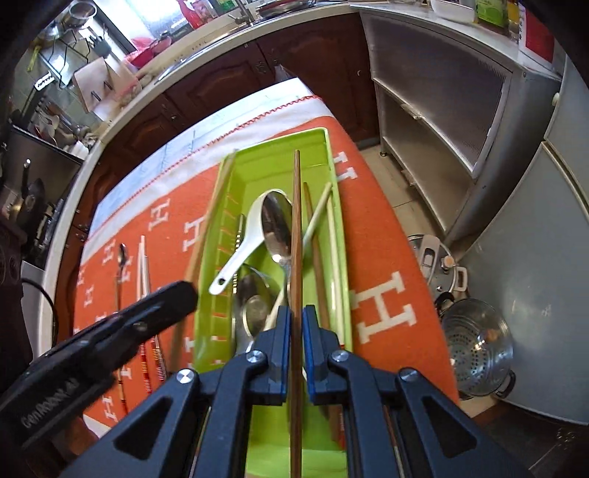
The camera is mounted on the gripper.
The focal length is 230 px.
### Distance, the spot at (364, 309) to the spot at (286, 354)? Report lengths in cm. Roughly is fine. Use a full sentence.
distance from the spot at (364, 309) to the spot at (286, 354) is roughly 10 cm

### Please identify which of the spot at (445, 222) and the spot at (286, 354) is nearest the camera. Use a full sentence.
When the spot at (445, 222) and the spot at (286, 354) are compared by distance to the camera, the closer is the spot at (286, 354).

### I'd like to know which is nearer the camera: the spot at (350, 224) or the spot at (210, 324). Use a full sentence.
Between the spot at (350, 224) and the spot at (210, 324), the one more in the foreground is the spot at (210, 324).

